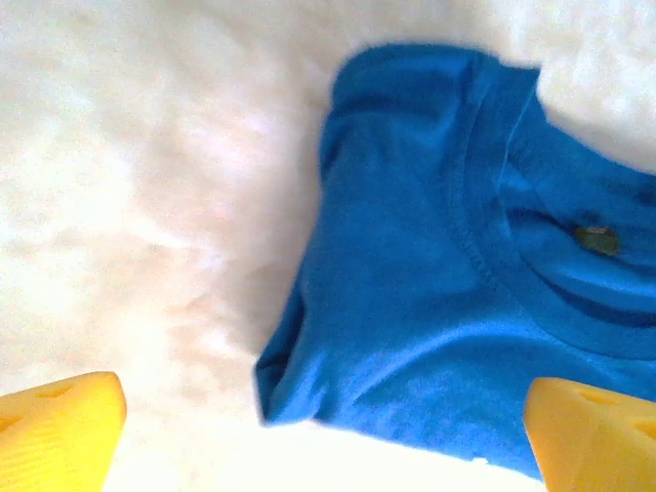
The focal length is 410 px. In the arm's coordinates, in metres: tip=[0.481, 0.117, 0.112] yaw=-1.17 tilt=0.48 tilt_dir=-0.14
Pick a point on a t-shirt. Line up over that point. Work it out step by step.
T-shirt: pixel (451, 268)
Where the gripper would land: (275, 321)
Error right in the image ≈ 0.064 m
Error up in the image ≈ 0.024 m
Image right, in the arm's axes = (cos(yaw), sin(yaw)) = (cos(-1.17), sin(-1.17)) = (0.390, -0.921)
Image up, in the arm's axes = (-sin(yaw), cos(yaw)) = (0.921, 0.390)
Move = error right × image right + error up × image up = 0.064 × (0.390, -0.921) + 0.024 × (0.921, 0.390) = (0.047, -0.050) m
Target = tip + move = (0.481, 0.117) + (0.047, -0.050) = (0.528, 0.067) m
Distance to move = √(0.047² + (-0.050)²) = 0.069 m
Lined up before the move (within 0.02 m)? 0.069 ≥ 0.02, so no
